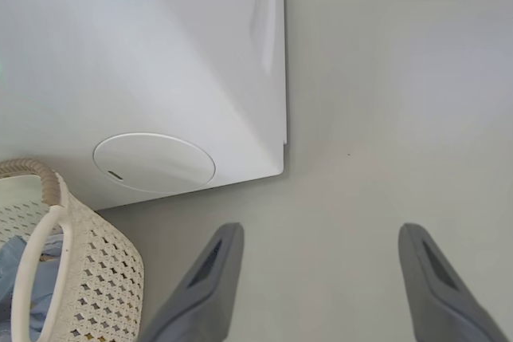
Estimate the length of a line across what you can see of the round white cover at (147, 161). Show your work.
True size ≈ 10.5 cm
Endpoints: (93, 151), (213, 174)
Size in the image = √((213 - 93)² + (174 - 151)²) = 122 px
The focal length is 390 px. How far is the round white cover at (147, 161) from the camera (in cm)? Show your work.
Depth = focal length × true size / size in the image = 390 × 10.5 / 122 = 33.6 cm
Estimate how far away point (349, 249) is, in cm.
35.0
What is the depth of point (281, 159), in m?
0.381
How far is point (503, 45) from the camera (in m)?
0.408
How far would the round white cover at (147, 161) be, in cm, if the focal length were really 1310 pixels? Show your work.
Depth = focal length × true size / size in the image = 1310 × 10.5 / 122 = 112.7 cm
